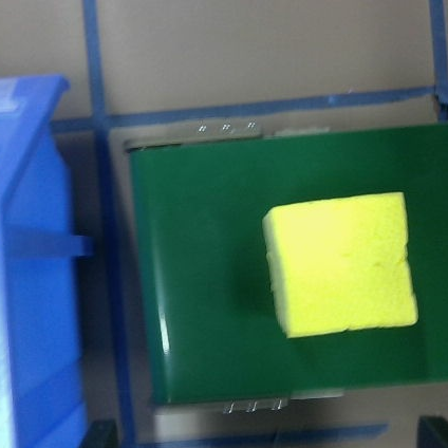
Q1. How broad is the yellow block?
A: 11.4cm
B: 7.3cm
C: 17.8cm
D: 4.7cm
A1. B

